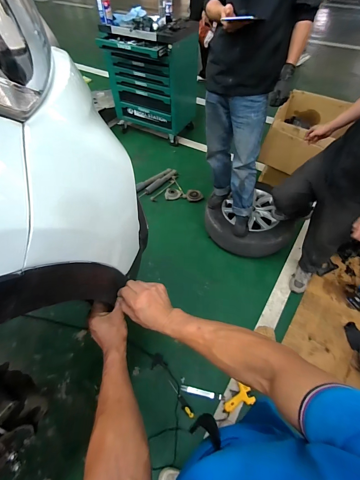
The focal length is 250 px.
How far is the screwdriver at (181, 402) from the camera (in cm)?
135.4
